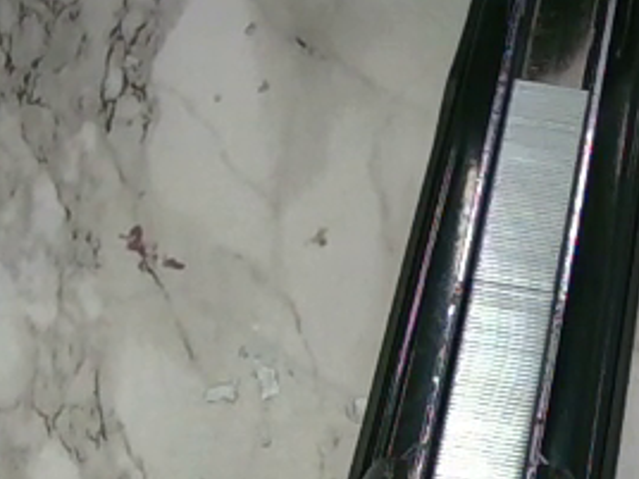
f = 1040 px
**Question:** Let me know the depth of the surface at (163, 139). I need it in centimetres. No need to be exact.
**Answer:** Approximately 21 centimetres.

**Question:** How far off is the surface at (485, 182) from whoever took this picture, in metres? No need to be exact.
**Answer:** Approximately 0.15 metres.

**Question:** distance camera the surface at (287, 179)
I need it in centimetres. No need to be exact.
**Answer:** Approximately 20 centimetres.

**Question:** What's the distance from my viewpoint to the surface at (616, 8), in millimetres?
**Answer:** Approximately 167 millimetres.

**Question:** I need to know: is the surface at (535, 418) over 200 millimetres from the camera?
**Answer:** No.

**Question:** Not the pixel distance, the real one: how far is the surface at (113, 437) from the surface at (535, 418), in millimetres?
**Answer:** Approximately 83 millimetres.

